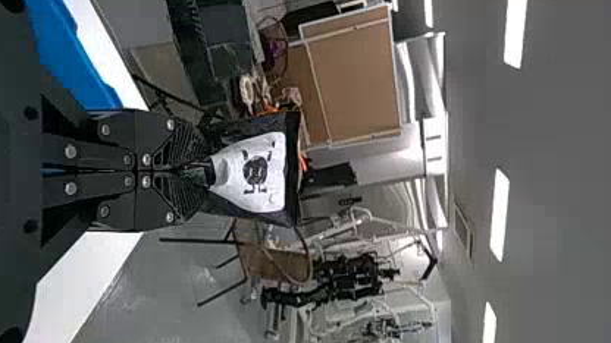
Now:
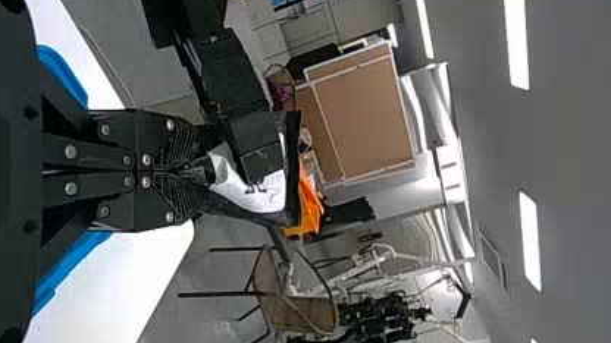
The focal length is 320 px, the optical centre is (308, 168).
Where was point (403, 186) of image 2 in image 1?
[386, 155]
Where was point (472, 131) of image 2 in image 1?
[460, 105]
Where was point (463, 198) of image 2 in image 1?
[443, 171]
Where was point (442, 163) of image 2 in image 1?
[428, 135]
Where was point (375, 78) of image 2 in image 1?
[370, 42]
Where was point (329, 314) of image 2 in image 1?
[304, 267]
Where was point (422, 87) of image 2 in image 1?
[417, 56]
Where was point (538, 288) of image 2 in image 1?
[499, 259]
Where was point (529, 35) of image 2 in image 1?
[529, 12]
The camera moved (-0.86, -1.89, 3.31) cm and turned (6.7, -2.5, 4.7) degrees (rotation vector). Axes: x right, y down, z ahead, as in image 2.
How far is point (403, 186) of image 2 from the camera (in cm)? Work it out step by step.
Same point in image 1: (386, 155)
Lens distortion: small
Corrected for the turn = (386, 155) rotated by (-6.7, 2.5, -4.7) degrees = (401, 185)
Shift in x = 401 − 403 = -2 px, too small to triangulate
Depth ≈ 534.8 cm
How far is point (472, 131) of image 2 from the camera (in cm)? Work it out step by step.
Same point in image 1: (460, 105)
Lens distortion: small
Corrected for the turn = (460, 105) rotated by (-6.7, 2.5, -4.7) degrees = (470, 129)
Shift in x = 470 − 472 = -2 px, too small to triangulate
Depth ≈ 419.7 cm
